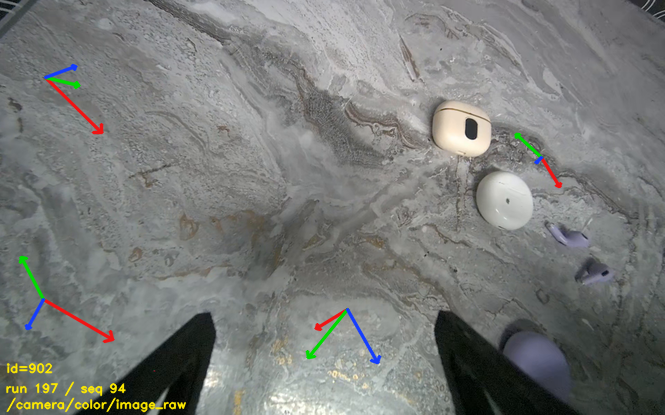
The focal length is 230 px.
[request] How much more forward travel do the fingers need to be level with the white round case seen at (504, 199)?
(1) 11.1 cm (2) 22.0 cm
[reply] 1
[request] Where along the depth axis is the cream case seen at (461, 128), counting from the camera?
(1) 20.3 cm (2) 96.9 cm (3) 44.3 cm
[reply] 1
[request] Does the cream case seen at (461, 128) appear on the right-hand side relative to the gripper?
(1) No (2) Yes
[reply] 2
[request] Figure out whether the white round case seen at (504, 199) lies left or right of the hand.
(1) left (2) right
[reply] 2
